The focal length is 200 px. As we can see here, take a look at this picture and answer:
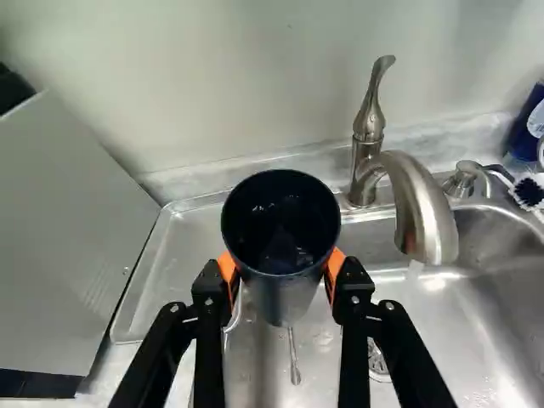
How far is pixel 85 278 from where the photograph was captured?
325mm

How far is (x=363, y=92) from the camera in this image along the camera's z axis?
15.06 inches

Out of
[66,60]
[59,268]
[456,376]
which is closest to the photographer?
[59,268]

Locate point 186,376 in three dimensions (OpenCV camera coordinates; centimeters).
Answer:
(-14.8, 25.8, 31.9)

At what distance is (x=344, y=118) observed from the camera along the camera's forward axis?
0.421m

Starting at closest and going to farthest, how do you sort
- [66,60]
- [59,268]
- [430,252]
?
[430,252]
[59,268]
[66,60]

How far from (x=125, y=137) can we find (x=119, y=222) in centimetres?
19.1

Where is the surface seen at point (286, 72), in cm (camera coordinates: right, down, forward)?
(1.0, -24.5, 35.5)

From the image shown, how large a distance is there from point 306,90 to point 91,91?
400 millimetres

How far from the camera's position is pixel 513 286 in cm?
37.3

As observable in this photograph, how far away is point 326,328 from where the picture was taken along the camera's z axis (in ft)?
1.593

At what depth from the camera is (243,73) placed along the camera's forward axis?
1.165 feet

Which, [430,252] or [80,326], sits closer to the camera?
[430,252]

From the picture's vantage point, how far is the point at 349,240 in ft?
1.527

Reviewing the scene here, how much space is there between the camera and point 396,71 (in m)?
0.357

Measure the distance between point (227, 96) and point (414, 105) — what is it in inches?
14.48

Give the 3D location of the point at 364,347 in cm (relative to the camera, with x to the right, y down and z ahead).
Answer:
(4.1, 6.5, 9.8)

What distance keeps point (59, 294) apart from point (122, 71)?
0.371 m

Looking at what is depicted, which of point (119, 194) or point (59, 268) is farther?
point (119, 194)

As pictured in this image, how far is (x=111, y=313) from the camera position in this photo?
357mm

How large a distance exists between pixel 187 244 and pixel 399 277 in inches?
20.48

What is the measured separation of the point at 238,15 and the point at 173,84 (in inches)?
6.31

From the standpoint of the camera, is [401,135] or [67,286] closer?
[67,286]
